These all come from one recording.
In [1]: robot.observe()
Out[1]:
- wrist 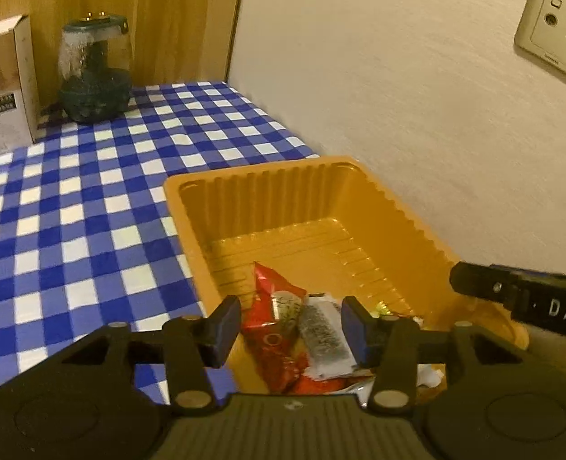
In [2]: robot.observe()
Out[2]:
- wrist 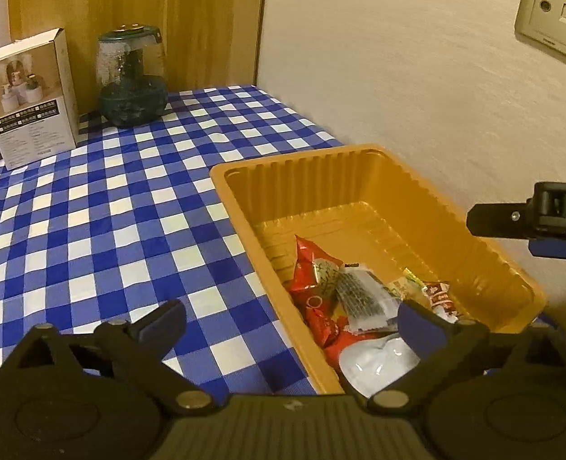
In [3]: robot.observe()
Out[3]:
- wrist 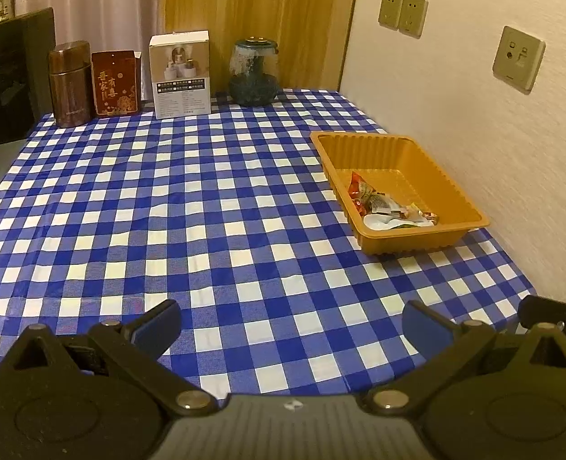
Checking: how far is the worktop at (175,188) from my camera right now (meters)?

The camera is 0.526 m from the worktop at (175,188).

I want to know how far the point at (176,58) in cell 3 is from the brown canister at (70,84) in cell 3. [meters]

Straight line: 0.261 m.

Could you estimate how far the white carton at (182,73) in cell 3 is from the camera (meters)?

0.659 m from the camera.

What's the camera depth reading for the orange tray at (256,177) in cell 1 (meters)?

0.311 m.

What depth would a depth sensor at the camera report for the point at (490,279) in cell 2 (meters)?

It's 0.265 m away.

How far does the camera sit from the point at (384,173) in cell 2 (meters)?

Close to 0.374 m.

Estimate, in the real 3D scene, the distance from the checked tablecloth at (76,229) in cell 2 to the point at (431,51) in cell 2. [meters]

I get 0.457 m.

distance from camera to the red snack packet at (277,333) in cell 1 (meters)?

0.229 m from the camera.

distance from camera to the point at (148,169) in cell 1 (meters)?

Depth: 0.388 m.

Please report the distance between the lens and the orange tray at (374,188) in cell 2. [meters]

That's 0.389 m.

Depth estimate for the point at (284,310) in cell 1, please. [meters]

Approximately 0.235 m.

